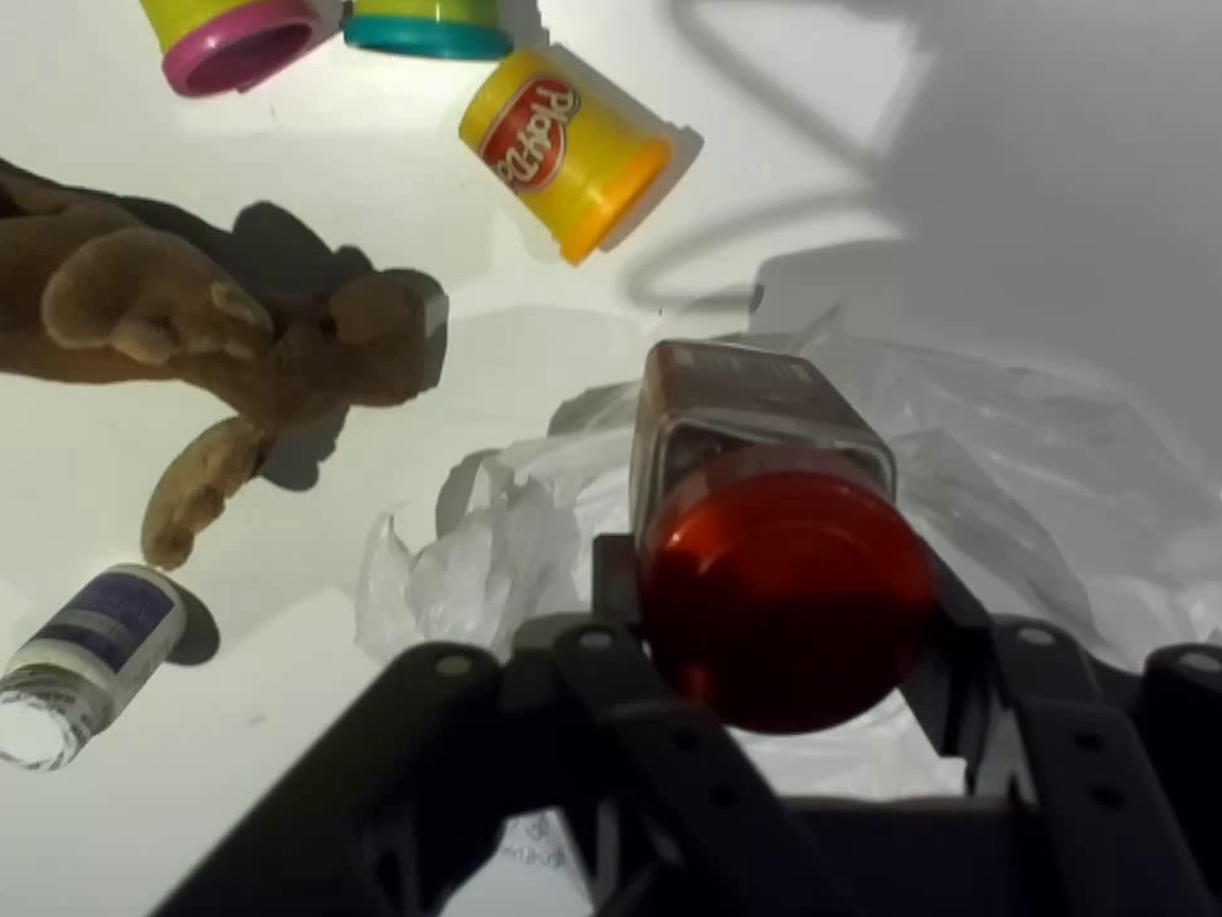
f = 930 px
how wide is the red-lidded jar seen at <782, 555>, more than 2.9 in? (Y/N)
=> N
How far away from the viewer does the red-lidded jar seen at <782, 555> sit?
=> It's 135 mm away.
